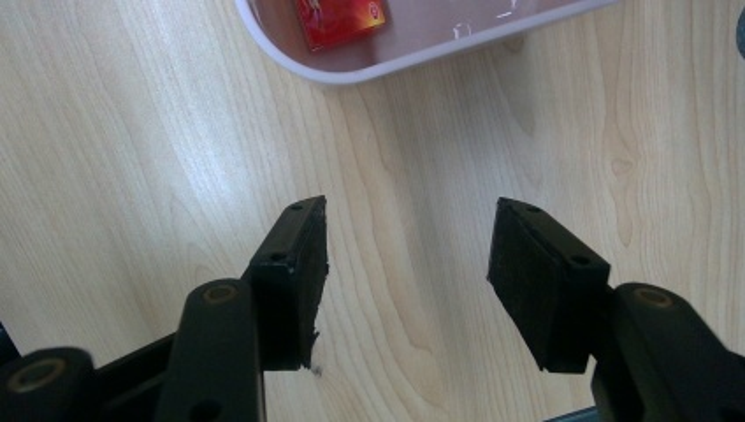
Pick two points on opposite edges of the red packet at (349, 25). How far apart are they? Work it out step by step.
Real span ≈ 3.9 cm
Endpoints: (303, 25), (380, 25)
Span in pixels = 380 - 303 = 77 px
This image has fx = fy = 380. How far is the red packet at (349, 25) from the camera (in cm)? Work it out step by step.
Distance = focal length * real span / span in pixels = 380 * 3.9 / 77 = 19.2 cm
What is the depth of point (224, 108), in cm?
21.9
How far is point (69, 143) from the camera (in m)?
0.215
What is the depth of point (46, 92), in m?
0.207
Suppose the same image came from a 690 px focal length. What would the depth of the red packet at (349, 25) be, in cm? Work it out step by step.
Distance = focal length * real span / span in pixels = 690 * 3.9 / 77 = 34.9 cm
